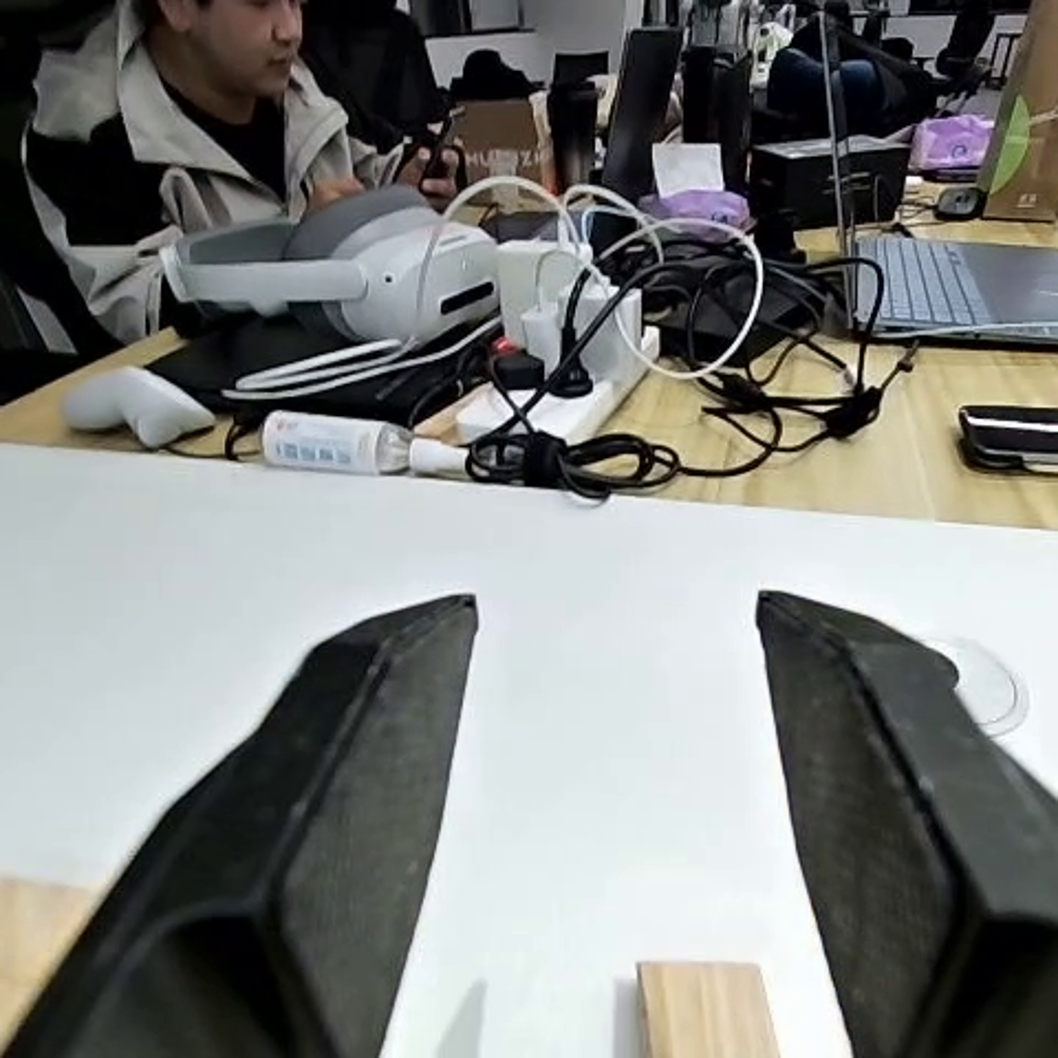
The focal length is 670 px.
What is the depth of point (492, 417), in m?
0.481
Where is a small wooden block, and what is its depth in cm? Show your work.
Location: (702, 1008)
Edge pixels: (642, 1010), (768, 1010)
Span in pixels = 768 - 642 = 126 px
Real span ~ 3.7 cm
Depth = focal length * real span / span in pixels = 670 * 3.7 / 126 = 19.7 cm
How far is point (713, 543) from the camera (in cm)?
38.6
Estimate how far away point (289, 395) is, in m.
0.525
